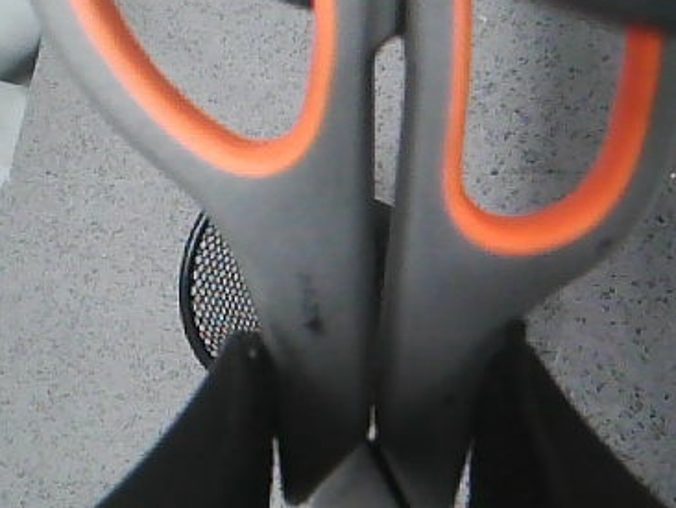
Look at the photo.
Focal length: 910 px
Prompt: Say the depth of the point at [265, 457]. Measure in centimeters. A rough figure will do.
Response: 10 centimeters

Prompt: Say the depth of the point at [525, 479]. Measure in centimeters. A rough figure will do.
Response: 9 centimeters

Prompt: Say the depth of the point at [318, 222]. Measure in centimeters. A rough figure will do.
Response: 11 centimeters

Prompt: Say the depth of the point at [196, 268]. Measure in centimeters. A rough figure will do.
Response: 36 centimeters

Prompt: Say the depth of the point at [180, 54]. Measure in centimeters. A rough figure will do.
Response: 53 centimeters

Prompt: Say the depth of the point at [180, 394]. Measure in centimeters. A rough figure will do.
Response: 47 centimeters

